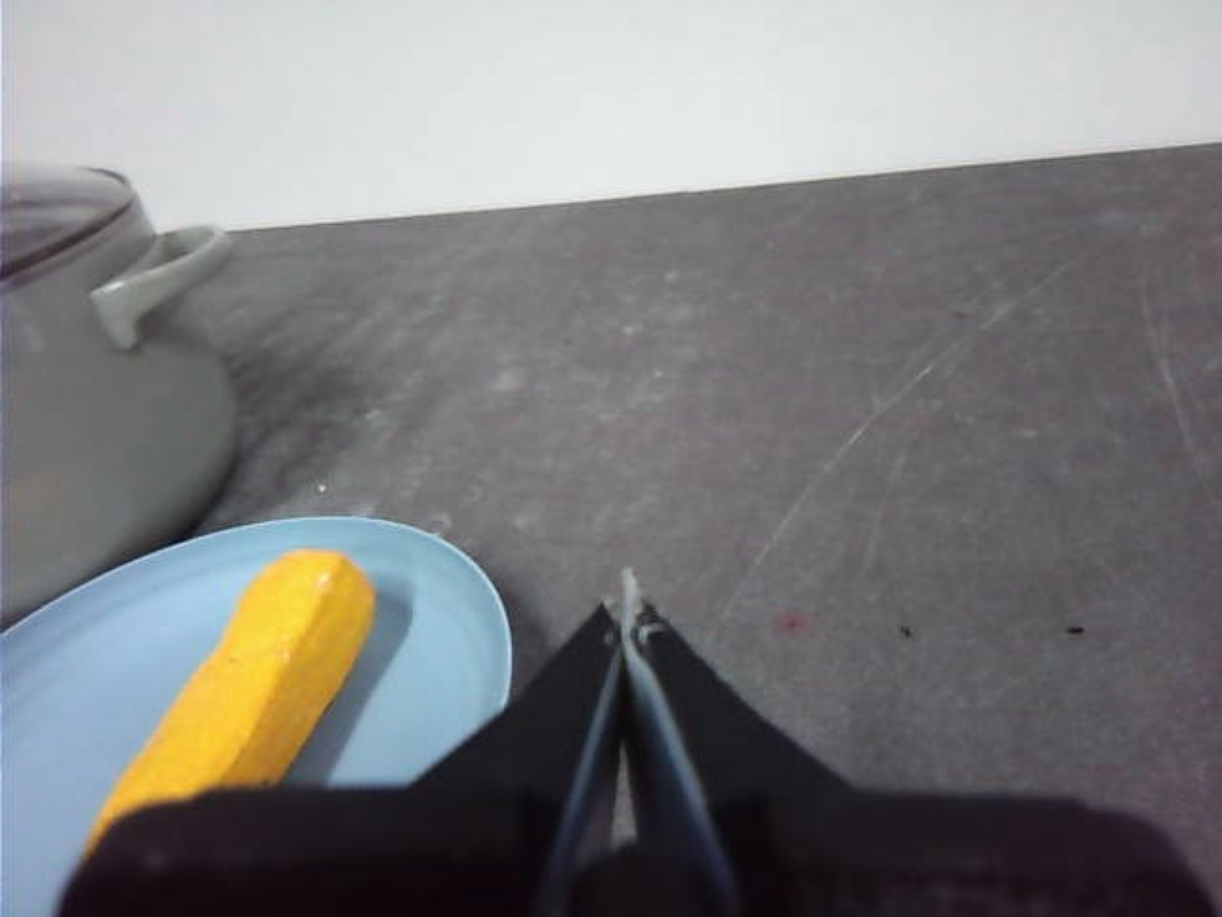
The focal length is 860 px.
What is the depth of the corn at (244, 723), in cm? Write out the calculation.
Actual size ~ 3.9 cm
Edge pixels: (186, 684), (295, 758)
Size in the image = sqrt((295 - 186)**2 + (758 - 684)**2) = 132 px
Distance = focal length * actual size / size in the image = 860 * 3.9 / 132 = 25.4 cm
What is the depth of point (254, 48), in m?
0.73
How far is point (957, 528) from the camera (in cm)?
32.6
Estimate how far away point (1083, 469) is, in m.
0.35
